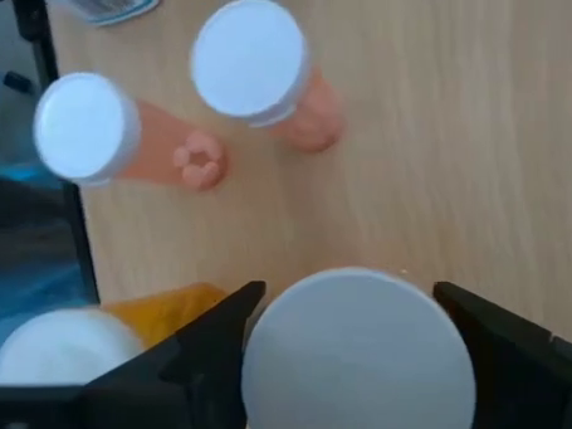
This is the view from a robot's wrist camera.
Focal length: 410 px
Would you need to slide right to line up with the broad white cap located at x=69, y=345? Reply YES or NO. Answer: NO.
